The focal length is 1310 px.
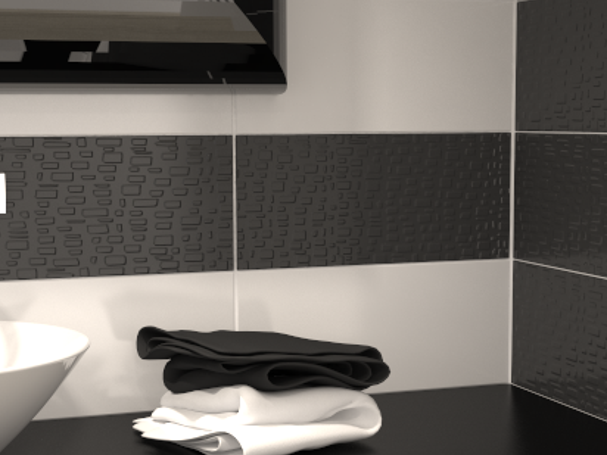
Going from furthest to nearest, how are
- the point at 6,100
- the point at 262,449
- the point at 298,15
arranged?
1. the point at 298,15
2. the point at 6,100
3. the point at 262,449

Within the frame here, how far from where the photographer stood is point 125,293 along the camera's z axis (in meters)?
2.60

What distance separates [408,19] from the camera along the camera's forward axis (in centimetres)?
276

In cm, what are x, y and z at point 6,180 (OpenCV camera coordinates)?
(-57, -9, 251)

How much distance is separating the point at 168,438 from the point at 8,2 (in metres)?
0.81

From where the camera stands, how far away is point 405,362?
2820 mm

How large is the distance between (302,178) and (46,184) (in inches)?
20.8

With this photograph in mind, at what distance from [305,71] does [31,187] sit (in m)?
0.61

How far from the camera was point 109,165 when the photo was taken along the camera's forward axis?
257cm

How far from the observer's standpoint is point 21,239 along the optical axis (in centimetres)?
252

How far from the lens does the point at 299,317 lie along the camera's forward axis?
2.73 metres

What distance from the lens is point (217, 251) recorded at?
2.66m

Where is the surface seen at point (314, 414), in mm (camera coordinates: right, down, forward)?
(20, 334, 2320)

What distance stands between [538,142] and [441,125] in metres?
0.21

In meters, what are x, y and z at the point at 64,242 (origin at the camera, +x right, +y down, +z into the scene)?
(-0.47, 0.03, 2.55)

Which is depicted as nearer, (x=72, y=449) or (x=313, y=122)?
(x=72, y=449)

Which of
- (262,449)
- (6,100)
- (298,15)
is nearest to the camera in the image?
(262,449)

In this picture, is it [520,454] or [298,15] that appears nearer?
[520,454]

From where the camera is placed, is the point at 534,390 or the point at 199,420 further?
the point at 534,390

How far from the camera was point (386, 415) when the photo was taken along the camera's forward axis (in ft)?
8.50

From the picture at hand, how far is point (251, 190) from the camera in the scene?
2.67 m

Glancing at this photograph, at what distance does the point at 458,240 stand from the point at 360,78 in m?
0.42

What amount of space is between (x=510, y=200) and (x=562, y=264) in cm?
25
